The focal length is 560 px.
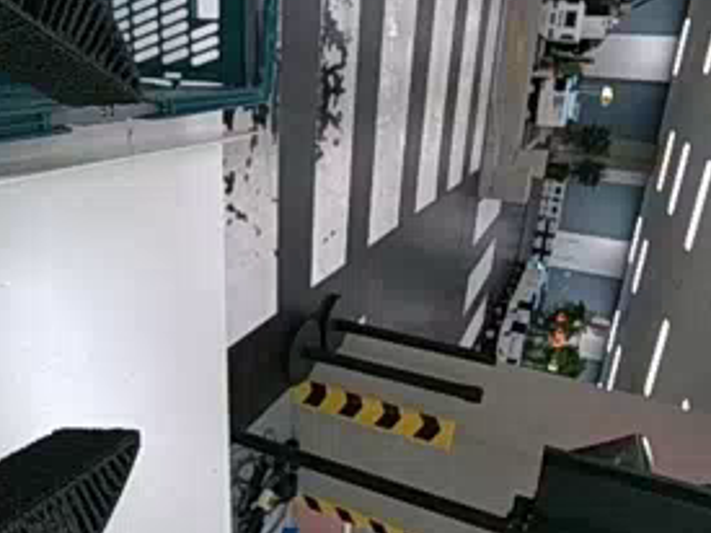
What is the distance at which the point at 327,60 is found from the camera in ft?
7.99

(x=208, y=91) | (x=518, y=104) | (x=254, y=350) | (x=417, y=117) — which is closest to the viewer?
(x=208, y=91)

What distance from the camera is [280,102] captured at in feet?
7.05

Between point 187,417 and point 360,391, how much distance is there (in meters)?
2.17

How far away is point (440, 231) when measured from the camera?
5.15 m

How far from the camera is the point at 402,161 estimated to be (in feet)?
11.98

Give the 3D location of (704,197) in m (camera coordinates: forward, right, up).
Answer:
(7.437, 4.640, 0.913)

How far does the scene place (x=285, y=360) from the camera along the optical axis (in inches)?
103.41

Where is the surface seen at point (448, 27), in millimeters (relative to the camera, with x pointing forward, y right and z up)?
(4052, 672, 1735)

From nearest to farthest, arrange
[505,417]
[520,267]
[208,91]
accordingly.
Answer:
[208,91], [505,417], [520,267]

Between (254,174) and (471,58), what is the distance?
350.3 centimetres

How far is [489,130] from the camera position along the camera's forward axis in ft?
20.85

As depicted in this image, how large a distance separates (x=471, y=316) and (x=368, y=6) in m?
5.79

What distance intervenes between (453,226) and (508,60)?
2233mm

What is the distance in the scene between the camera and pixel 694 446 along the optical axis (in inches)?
99.79

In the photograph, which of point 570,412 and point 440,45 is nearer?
point 570,412

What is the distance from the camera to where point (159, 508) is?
25.16 inches

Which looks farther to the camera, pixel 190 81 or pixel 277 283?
pixel 277 283

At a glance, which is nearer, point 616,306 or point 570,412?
point 570,412

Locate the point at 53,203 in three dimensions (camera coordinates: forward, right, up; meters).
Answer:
(0.436, -0.237, 0.050)

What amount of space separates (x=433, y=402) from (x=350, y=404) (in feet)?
1.33

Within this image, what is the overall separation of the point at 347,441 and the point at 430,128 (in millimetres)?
2373

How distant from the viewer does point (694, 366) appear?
20.296ft
